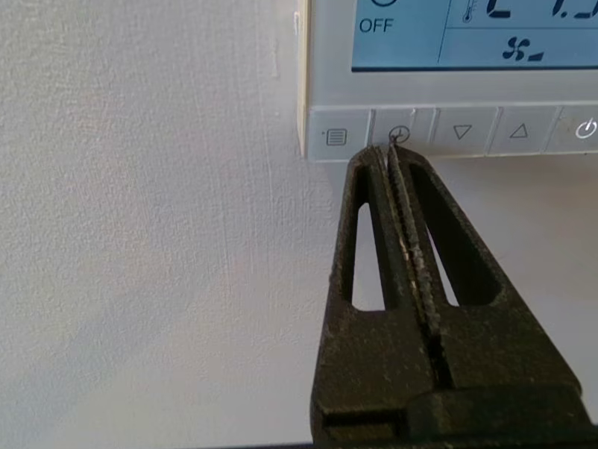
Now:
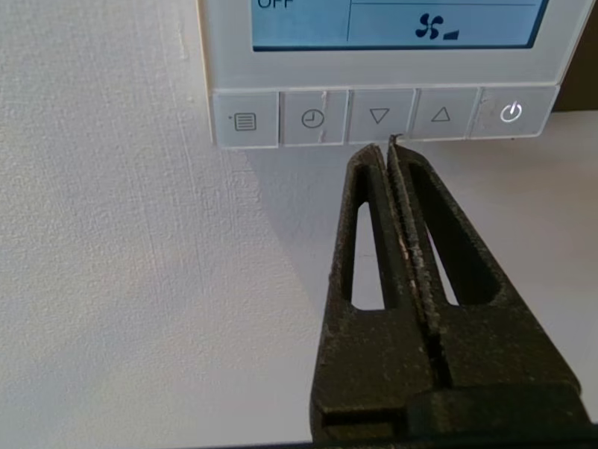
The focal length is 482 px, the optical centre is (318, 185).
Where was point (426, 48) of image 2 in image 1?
[511, 69]
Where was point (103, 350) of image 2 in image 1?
[170, 350]
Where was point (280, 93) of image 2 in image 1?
[372, 111]
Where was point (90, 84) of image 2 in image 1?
[187, 100]
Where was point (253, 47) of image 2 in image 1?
[352, 68]
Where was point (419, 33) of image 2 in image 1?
[506, 55]
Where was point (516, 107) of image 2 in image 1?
[591, 124]
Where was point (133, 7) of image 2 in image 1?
[234, 29]
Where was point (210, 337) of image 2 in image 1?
[272, 340]
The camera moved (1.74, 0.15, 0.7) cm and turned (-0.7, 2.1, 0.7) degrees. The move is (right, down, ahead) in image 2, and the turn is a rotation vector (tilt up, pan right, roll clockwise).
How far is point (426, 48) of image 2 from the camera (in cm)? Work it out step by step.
Same point in image 1: (511, 69)
Lens distortion: small
With the camera's turn undone = (511, 69) rotated by (0.7, -2.1, -0.7) degrees = (490, 62)
Disparity in x = 490 - 426 = 64 px
Pixels from centre = 490 - 318 = 172 px
Depth = (focal length * move right - pixels from centre * move ahead) / disparity = (482 * 1.74 - 172 * 0.7) / 64 = (838.68 - 120.4) / 64 = 718.28 / 64 = 11.2 cm
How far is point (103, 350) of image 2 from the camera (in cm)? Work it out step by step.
Same point in image 1: (170, 350)
Lens distortion: small
With the camera's turn undone = (170, 350) rotated by (0.7, -2.1, -0.7) degrees = (153, 347)
Disparity in x = 153 - 103 = 50 px
Pixels from centre = 153 - 318 = -165 px
Depth = (focal length * move right - pixels from centre * move ahead) / disparity = (482 * 1.74 - (-165) * 0.7) / 50 = (838.68 - (-115.5)) / 50 = 954.18 / 50 = 19.1 cm
